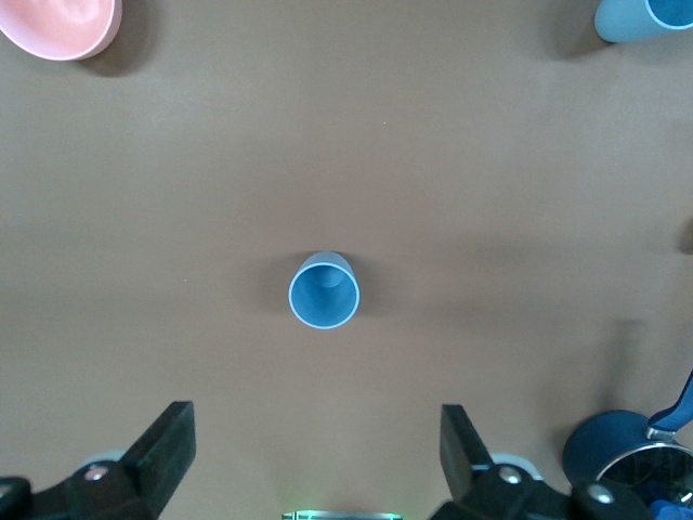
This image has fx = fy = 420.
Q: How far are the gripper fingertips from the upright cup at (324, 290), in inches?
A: 15.6 inches
